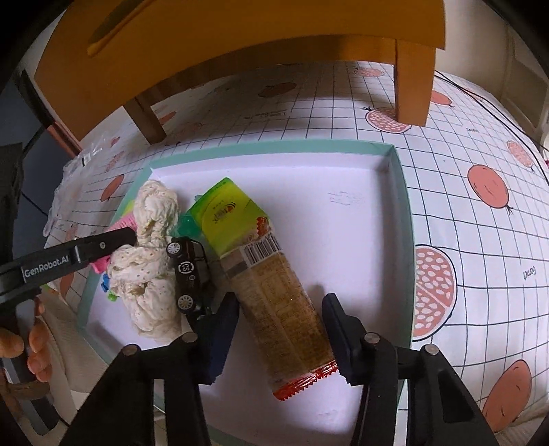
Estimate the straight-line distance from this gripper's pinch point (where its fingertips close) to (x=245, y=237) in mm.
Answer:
46

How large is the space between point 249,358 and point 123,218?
16.6cm

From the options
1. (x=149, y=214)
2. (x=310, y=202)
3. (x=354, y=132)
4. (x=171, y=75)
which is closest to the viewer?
(x=171, y=75)

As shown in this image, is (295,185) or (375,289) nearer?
(375,289)

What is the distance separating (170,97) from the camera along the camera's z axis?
54.6 cm

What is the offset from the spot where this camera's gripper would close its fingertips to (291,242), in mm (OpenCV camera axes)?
(11, -36, 37)

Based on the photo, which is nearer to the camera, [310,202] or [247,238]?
[247,238]

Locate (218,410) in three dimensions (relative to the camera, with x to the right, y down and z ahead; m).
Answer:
(-0.043, 0.126, 0.115)

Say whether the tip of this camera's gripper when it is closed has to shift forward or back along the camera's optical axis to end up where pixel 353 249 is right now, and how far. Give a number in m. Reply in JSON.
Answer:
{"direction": "forward", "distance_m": 0.021}

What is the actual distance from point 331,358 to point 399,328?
0.047 m

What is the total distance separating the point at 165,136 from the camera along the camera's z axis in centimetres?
34.7

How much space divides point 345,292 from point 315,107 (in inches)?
10.40

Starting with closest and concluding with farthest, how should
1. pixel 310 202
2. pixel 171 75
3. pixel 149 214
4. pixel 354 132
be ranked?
pixel 171 75 → pixel 149 214 → pixel 310 202 → pixel 354 132

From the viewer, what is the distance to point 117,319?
17.2 centimetres

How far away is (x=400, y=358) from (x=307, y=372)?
51 mm

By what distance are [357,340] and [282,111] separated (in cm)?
30.9

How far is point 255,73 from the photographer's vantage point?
42.9 centimetres

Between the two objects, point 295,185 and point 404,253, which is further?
point 295,185

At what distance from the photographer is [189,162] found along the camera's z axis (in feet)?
0.762

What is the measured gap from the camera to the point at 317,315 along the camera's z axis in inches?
4.34

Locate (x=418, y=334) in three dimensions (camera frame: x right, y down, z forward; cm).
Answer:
(9.7, 6.4, 11.0)

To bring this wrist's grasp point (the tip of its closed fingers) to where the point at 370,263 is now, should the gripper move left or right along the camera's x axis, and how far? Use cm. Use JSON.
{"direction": "right", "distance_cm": 6.7}

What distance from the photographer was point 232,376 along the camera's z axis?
0.416ft

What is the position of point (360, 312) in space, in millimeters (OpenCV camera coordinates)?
(56, 48, 128)

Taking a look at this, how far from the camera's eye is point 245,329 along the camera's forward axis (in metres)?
0.142

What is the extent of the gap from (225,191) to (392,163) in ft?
0.486

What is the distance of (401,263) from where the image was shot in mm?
124
